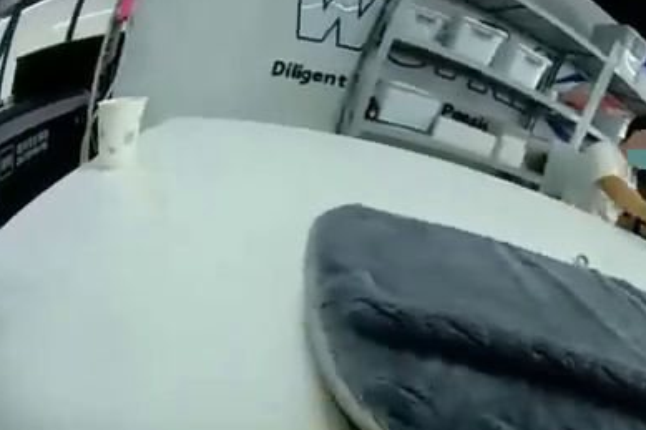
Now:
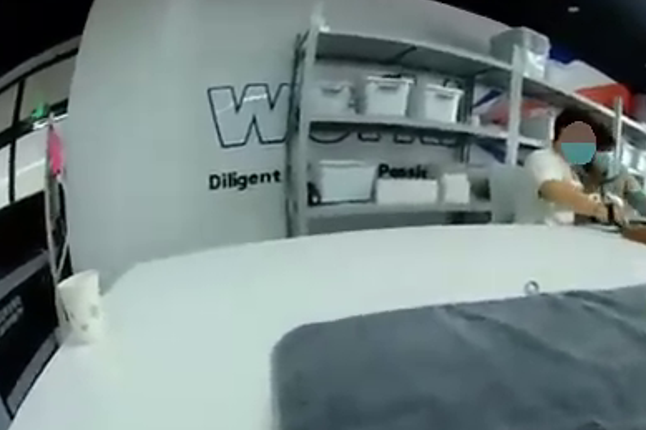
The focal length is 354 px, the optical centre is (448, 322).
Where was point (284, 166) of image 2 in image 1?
[352, 74]
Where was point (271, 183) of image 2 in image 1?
[334, 86]
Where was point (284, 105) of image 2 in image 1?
[373, 17]
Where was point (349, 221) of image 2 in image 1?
[401, 144]
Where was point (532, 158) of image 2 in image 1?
[595, 149]
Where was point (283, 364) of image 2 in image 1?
[329, 237]
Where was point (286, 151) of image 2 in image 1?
[359, 61]
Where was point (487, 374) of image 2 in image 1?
[543, 320]
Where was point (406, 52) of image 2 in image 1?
[511, 7]
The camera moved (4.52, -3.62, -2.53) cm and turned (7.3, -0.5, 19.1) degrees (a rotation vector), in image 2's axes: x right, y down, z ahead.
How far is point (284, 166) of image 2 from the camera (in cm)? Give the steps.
In image 1: (352, 74)
Lens distortion: too large to triangulate
Depth by eye ≈ 212.2 cm
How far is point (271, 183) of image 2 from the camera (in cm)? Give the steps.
In image 1: (334, 86)
Lens distortion: too large to triangulate
Depth by eye ≈ 211.6 cm
